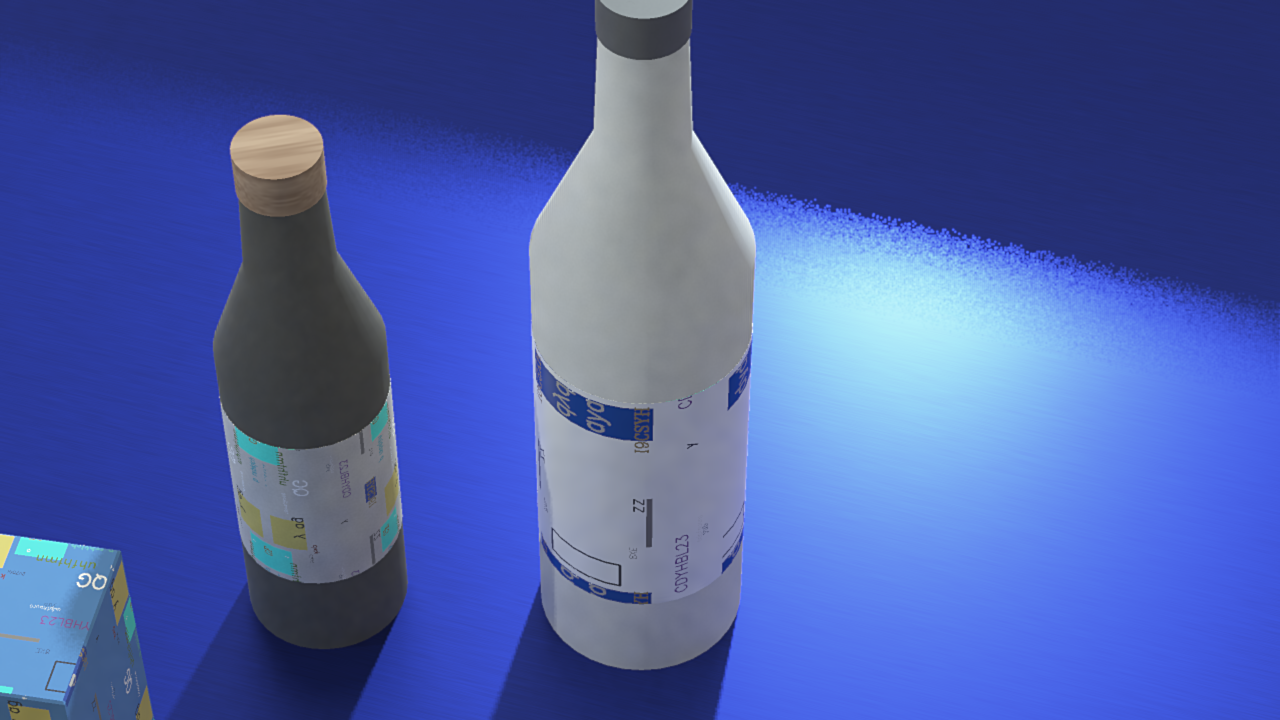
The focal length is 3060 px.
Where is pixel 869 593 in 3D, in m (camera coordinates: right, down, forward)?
(0.087, 0.089, 1.159)

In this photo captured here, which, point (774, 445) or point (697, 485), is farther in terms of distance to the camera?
point (774, 445)

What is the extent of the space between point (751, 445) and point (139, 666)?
0.294m

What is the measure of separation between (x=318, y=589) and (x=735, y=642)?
15.7 centimetres

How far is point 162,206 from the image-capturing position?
4.254ft

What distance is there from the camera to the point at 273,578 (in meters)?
1.117

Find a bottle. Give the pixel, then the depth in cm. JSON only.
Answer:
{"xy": [307, 405], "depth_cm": 103.9}

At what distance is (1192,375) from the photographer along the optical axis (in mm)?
1234

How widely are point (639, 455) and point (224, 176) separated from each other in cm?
33.8

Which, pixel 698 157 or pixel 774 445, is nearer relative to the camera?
pixel 698 157

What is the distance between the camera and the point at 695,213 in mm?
987

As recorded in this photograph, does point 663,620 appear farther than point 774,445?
No

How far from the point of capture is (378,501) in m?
1.096

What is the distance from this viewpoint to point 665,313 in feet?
3.264

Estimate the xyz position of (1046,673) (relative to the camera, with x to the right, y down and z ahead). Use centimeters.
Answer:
(15.1, 11.6, 113.4)

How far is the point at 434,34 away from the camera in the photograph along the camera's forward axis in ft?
4.494

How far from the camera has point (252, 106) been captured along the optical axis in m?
1.338

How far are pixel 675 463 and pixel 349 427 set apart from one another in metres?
0.113
